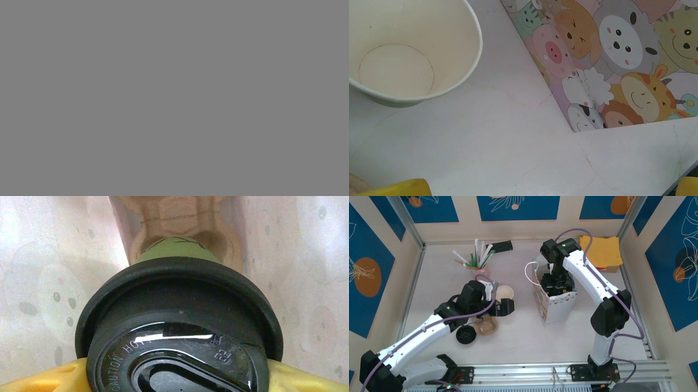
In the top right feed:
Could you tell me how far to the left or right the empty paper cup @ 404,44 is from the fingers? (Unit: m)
Left: 0.143 meters
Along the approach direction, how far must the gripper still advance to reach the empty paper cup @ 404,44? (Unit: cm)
16.6 centimeters
